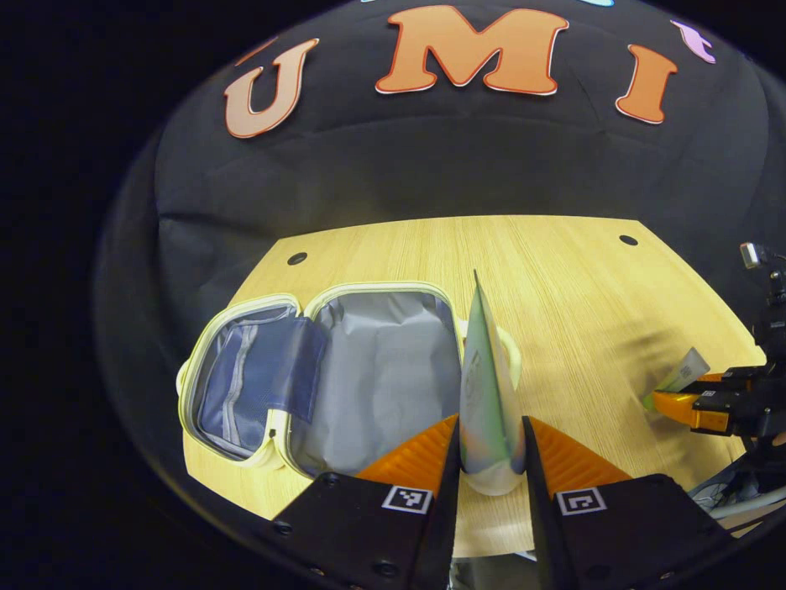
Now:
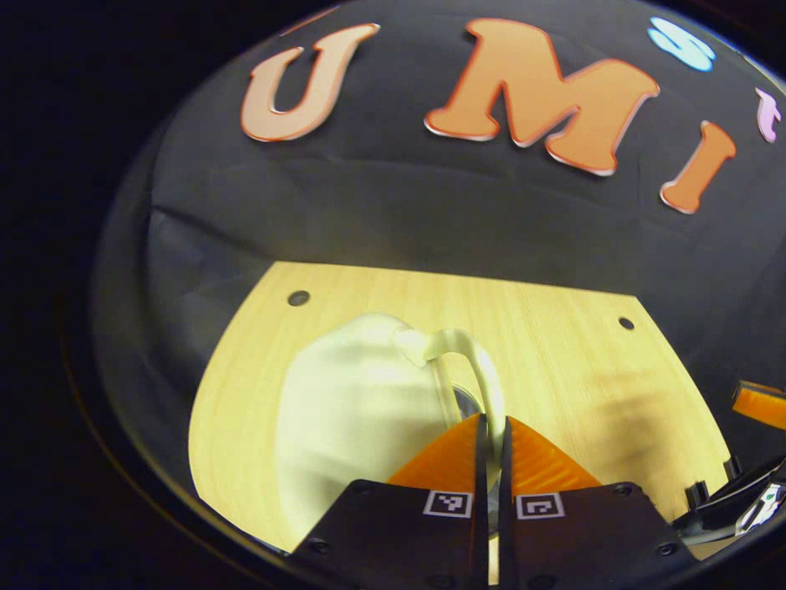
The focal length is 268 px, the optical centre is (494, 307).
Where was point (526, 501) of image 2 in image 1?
on the gripper
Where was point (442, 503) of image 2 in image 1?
on the gripper
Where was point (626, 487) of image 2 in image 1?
on the gripper
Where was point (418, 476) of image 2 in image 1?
on the gripper
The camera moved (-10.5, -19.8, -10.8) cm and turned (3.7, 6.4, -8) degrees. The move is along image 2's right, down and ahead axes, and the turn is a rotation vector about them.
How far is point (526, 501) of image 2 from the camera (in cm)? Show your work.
Same point in image 1: it moves with the camera, so can't triangulate
Estimated depth ≈ 6.2 cm
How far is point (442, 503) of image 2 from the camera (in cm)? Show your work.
Same point in image 1: it moves with the camera, so can't triangulate
Estimated depth ≈ 5.8 cm
